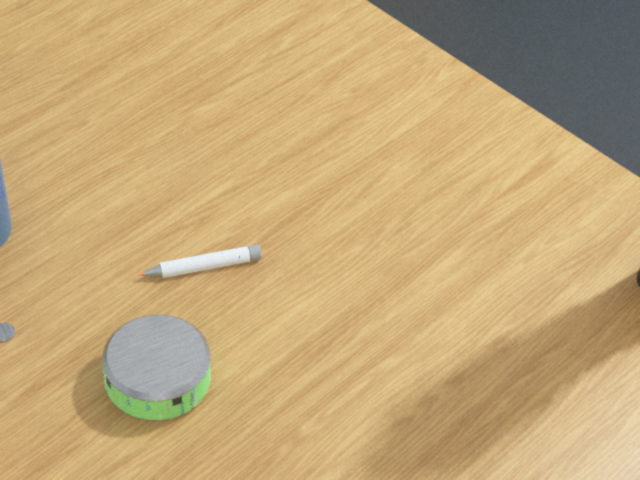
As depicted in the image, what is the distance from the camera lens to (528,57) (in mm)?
2536

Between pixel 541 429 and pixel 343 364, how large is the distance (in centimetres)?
16.8

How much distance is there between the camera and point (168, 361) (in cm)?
102.5

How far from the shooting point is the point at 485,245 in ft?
3.856

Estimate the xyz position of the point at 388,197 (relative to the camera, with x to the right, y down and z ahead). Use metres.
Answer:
(0.063, -0.039, 1.208)

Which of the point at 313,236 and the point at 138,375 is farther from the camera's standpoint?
the point at 313,236

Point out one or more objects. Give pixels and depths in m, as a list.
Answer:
- marker (204, 262): 1.127 m

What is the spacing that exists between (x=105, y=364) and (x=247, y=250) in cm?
17.8

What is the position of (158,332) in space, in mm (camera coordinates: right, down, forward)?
(-129, 74, 1044)

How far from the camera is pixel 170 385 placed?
1010mm

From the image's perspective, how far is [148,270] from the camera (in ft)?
3.673

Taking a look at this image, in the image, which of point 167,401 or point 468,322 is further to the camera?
point 468,322

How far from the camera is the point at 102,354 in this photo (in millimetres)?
1031

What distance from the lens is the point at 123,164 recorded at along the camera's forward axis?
1.216 m

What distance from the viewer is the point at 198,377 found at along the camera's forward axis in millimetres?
1019

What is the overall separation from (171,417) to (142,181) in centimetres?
26.6

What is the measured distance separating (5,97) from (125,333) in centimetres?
34.4

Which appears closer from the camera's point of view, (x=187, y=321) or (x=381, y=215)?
(x=187, y=321)
